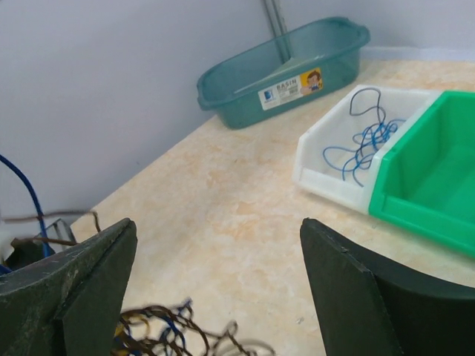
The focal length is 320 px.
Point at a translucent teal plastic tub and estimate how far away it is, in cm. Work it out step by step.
Pixel: (266, 96)
Endpoints: (200, 107), (369, 37)
Span in the image = sqrt((369 - 200)^2 + (107 - 37)^2) = 183 px
Real span: about 34.7 cm
Distance = focal length * real span / span in the image = 320 * 34.7 / 183 = 60.7 cm
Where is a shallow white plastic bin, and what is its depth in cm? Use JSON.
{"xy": [404, 103], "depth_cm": 43.0}
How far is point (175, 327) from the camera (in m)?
0.39
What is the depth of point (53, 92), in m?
0.63
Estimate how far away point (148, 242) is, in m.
0.53
